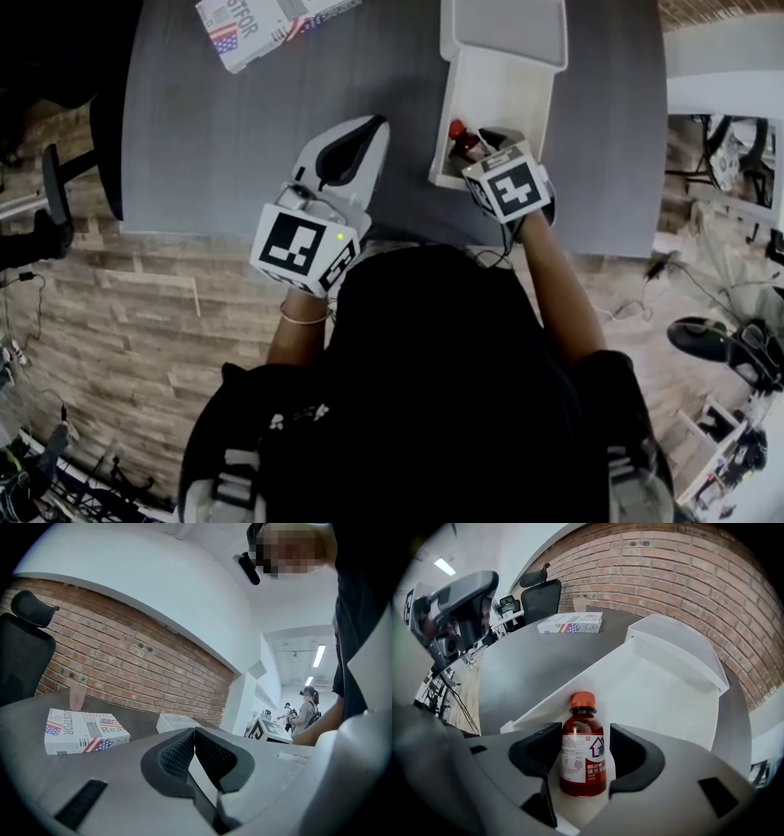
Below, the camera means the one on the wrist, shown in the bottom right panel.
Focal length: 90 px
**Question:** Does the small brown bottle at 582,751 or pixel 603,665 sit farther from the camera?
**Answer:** My answer is pixel 603,665.

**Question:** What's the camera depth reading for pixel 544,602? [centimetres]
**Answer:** It's about 60.5 cm away.

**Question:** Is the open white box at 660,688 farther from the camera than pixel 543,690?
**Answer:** No

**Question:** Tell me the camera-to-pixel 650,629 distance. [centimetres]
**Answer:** The depth is 15.0 cm.

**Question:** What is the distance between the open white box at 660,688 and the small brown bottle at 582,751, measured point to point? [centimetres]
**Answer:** Approximately 15.2 cm.

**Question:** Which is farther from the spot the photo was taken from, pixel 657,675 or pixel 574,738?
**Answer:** That would be pixel 657,675.

